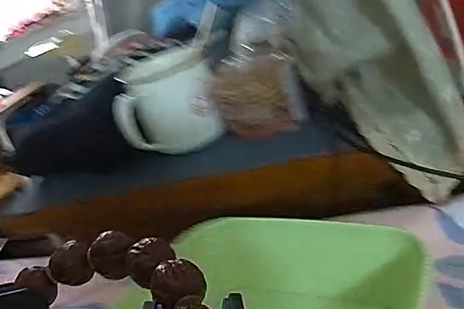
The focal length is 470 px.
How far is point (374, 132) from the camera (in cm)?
34.7
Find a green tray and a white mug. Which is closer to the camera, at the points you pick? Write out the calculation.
Green tray: at (333, 293), depth ≈ 29.0 cm
White mug: at (164, 112), depth ≈ 43.5 cm
Comparison: 29.0 < 43.5
Answer: green tray
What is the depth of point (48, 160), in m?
0.514
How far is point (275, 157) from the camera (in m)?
0.396
